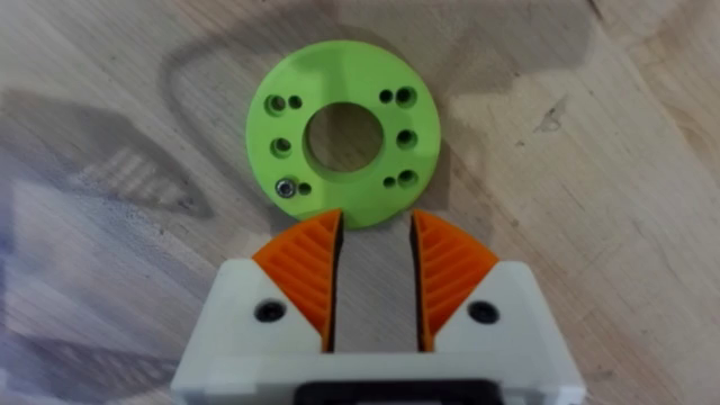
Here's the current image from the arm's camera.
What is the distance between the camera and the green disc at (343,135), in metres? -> 0.204m from the camera.
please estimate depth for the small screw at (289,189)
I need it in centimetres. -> Approximately 19.4cm.
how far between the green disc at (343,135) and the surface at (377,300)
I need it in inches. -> Roughly 4.0in.
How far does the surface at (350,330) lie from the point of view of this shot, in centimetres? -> Approximately 24.9cm.
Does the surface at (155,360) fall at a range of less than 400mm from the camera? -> yes
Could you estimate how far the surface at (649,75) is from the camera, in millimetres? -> 200mm.
